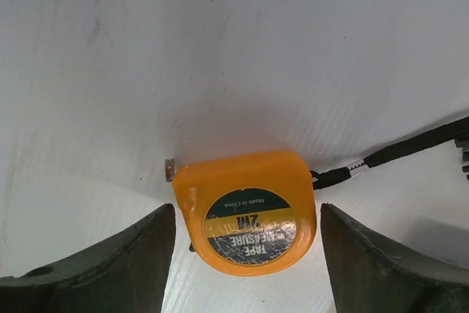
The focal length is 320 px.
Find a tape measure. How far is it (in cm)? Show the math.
Location: (248, 207)
Edge pixels: (186, 226), (314, 204)
Apparent span = √((314 - 186)² + (226 - 204)²) = 130 px
Physical span ≈ 5.7 cm
Depth = focal length × physical span / apparent span = 320 × 5.7 / 130 = 14.0 cm
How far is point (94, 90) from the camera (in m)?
0.13
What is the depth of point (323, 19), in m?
0.12
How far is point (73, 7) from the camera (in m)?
0.12
